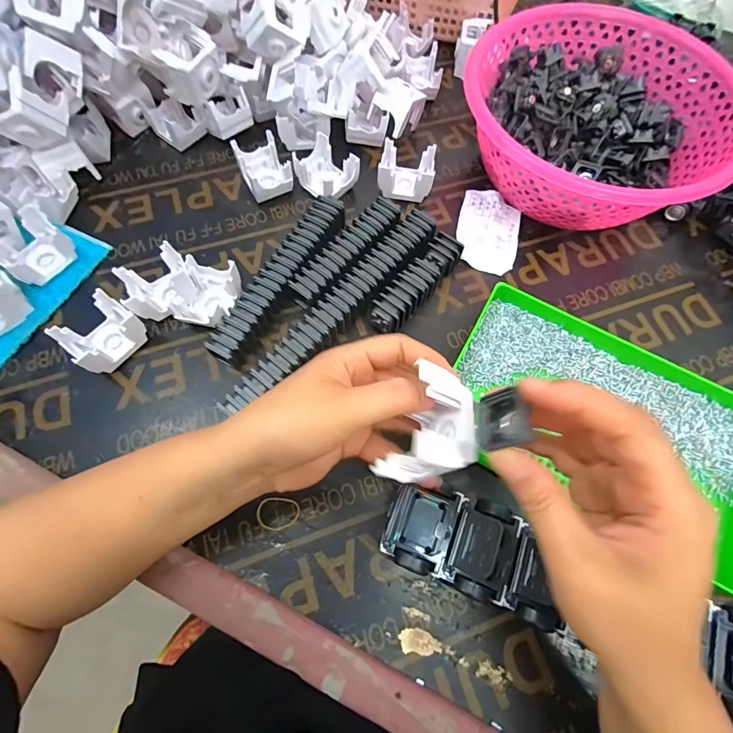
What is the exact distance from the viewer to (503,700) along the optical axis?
10.57 inches

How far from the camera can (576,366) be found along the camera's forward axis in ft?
1.123

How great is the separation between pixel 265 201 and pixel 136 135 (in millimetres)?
183

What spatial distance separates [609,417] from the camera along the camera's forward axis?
0.153m

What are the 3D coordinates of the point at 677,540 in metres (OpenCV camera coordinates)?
(0.117, 0.065, 0.148)

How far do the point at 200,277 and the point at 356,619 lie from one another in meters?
0.311

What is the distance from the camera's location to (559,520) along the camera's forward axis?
16.6 centimetres

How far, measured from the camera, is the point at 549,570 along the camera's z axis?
167mm

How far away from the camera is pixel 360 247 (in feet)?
1.216

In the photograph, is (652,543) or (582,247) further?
(582,247)

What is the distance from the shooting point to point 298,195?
426 mm

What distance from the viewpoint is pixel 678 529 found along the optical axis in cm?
14.7

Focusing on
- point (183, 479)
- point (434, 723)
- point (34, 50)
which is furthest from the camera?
point (34, 50)

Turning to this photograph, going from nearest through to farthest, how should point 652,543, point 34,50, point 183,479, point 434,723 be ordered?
1. point 652,543
2. point 183,479
3. point 434,723
4. point 34,50

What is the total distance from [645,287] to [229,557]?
0.455m

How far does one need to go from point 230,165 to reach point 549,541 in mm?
465

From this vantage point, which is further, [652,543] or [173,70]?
[173,70]

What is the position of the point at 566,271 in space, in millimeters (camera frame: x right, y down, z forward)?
(204, -97, 401)

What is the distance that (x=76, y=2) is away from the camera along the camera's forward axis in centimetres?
34.6

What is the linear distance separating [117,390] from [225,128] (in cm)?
29.7

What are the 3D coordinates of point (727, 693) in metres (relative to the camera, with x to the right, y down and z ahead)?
(0.219, 0.198, 0.238)

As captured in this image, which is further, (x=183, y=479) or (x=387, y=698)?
(x=387, y=698)

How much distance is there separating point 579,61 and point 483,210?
0.681 ft
